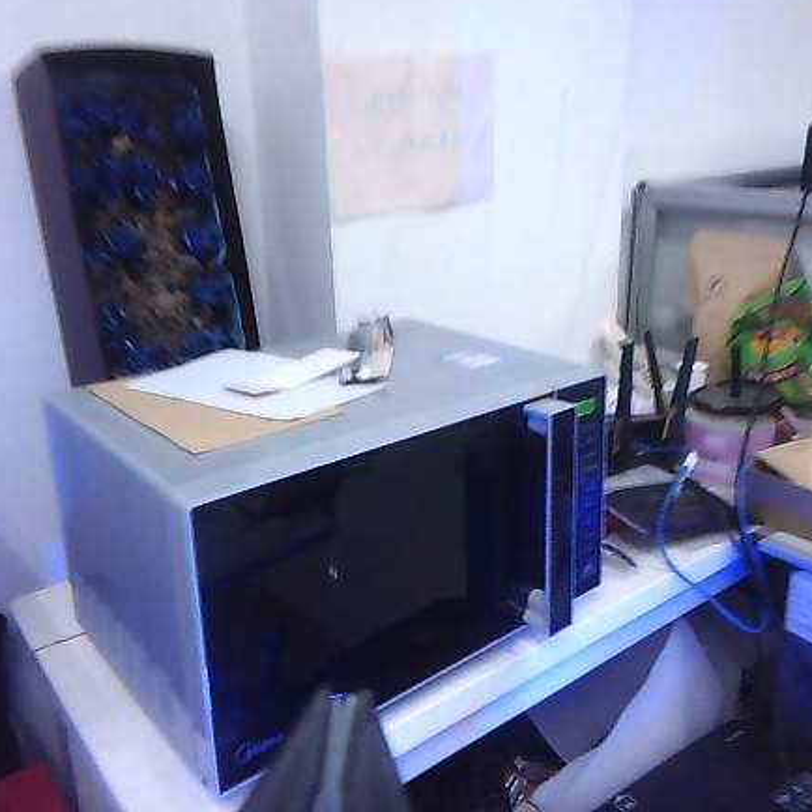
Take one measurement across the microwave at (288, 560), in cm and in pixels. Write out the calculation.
Physical size ≈ 54.7 cm
Endpoints: (75, 606), (600, 495)
Size in the image = √((600 - 75)² + (606 - 495)²) = 537 px
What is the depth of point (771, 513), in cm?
106.6
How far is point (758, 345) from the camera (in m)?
1.303
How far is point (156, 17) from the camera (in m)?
1.112
